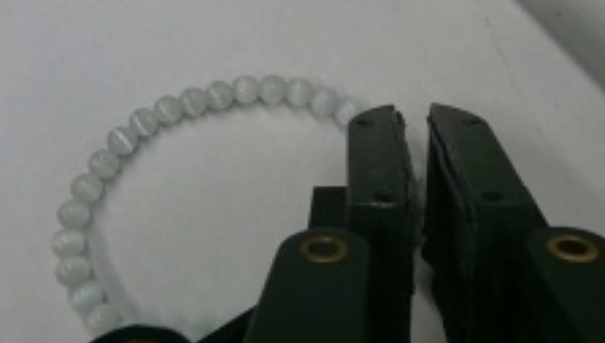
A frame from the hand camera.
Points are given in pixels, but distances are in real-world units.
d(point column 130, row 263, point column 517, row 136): 77 millimetres
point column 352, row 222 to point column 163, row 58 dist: 79 millimetres
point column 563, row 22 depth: 119 millimetres
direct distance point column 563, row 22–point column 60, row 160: 111 millimetres
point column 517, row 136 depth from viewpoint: 112 millimetres
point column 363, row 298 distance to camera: 60 millimetres
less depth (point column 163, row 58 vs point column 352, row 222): point column 352, row 222
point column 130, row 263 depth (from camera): 113 millimetres
